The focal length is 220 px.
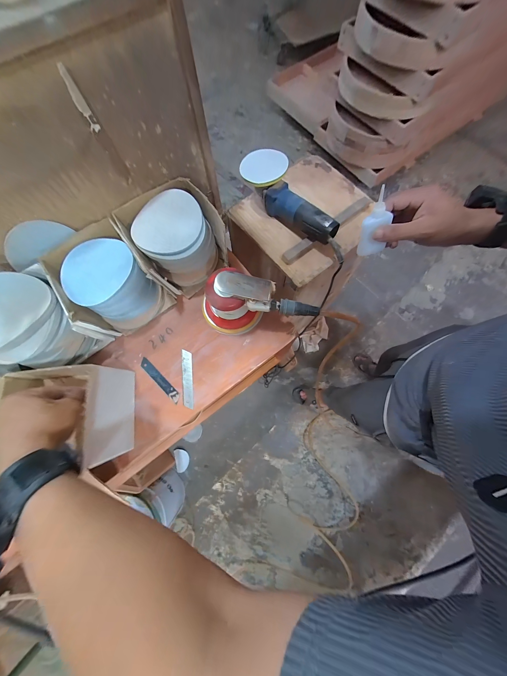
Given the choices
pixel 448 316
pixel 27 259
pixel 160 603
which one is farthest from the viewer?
pixel 448 316

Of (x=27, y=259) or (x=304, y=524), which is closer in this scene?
(x=27, y=259)

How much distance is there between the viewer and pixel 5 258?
0.346 m

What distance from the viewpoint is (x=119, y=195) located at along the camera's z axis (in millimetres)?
378

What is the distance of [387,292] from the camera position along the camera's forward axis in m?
1.477

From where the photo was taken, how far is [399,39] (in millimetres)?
1081

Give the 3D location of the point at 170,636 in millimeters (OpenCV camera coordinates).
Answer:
(-46, 164, 121)

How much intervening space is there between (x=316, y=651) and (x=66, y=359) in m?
0.436

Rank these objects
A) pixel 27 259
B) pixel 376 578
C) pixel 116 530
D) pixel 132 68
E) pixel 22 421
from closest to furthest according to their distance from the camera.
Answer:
pixel 116 530, pixel 22 421, pixel 132 68, pixel 27 259, pixel 376 578

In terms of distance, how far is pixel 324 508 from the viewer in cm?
112.3

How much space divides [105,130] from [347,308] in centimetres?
143.8

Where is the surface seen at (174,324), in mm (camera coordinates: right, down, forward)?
(-150, -25, 416)

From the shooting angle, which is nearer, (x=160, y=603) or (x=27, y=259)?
(x=160, y=603)

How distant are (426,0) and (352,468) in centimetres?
225.1

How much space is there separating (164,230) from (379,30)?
68.28 inches

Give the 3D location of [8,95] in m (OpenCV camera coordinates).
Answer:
(-0.265, -0.263, 0.238)

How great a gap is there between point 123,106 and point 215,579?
0.528m

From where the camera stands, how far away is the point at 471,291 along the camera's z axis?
56.26 inches

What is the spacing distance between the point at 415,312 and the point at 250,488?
4.816 feet

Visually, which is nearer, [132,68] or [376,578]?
[132,68]

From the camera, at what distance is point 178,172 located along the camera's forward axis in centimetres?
41.0

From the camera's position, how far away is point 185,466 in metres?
1.188

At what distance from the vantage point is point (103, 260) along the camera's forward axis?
1.187ft
